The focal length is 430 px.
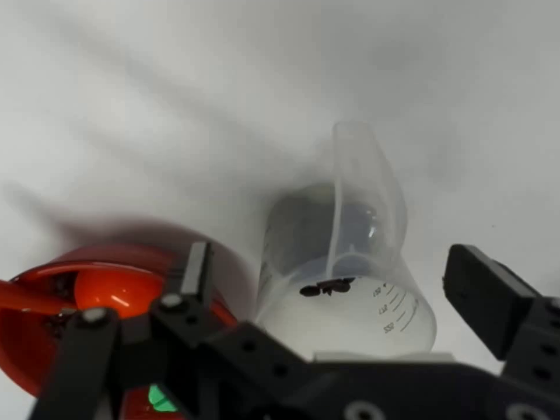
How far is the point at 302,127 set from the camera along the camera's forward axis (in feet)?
0.757

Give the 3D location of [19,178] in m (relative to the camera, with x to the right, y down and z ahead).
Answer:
(-0.155, -0.019, 0.244)

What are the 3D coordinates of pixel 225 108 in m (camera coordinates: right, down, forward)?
(-0.029, -0.053, 0.223)

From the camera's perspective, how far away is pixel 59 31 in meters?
0.197

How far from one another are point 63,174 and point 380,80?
184 mm

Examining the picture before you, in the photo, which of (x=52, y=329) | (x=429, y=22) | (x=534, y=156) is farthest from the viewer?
(x=52, y=329)

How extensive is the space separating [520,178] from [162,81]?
0.673 feet

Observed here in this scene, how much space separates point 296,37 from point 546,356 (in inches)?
6.42

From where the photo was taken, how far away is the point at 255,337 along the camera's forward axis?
0.093 m

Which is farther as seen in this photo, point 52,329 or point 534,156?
point 52,329

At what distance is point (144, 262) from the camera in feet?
0.725

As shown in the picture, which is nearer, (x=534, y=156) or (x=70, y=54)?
(x=70, y=54)

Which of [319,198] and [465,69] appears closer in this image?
[465,69]

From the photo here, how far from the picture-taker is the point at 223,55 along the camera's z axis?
207 mm

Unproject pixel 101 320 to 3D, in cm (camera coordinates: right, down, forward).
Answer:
(-4.3, 2.7, 10.0)

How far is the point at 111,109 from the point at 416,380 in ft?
0.643

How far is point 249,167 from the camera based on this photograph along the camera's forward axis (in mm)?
245

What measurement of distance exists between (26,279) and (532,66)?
0.272 metres

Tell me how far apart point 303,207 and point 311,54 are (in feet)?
0.281

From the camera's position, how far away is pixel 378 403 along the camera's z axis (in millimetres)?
75

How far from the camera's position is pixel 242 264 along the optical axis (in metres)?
0.290

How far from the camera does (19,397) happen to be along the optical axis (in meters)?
0.402

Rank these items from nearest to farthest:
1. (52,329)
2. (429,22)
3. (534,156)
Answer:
(429,22) < (534,156) < (52,329)
